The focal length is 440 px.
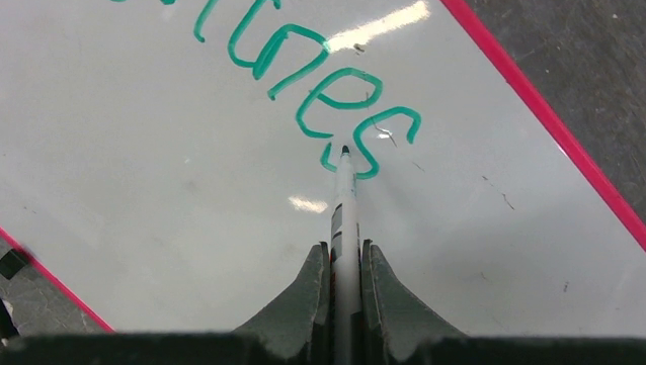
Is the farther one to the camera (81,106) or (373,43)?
(81,106)

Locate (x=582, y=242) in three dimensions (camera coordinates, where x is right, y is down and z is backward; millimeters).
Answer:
(108, 25, -172)

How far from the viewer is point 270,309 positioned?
8.7cm

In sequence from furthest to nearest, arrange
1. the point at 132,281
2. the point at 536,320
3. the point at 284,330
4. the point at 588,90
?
1. the point at 588,90
2. the point at 132,281
3. the point at 536,320
4. the point at 284,330

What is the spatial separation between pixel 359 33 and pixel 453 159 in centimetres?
6.2

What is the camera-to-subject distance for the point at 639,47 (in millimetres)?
417

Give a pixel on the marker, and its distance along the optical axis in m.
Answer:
[343, 193], 0.157 m

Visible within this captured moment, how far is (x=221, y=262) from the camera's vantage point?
0.798 ft

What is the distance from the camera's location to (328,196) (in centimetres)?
20.4

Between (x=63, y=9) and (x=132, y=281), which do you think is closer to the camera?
(x=63, y=9)

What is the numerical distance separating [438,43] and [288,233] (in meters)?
0.113

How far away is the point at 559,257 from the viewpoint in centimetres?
17.8

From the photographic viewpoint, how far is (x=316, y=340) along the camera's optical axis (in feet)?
0.231

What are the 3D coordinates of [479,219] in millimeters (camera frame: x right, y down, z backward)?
(67, 16, -183)

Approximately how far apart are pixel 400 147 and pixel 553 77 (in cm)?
29.8

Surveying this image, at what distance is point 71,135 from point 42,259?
0.346 ft

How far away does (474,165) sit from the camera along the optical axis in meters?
0.175

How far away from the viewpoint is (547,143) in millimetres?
162
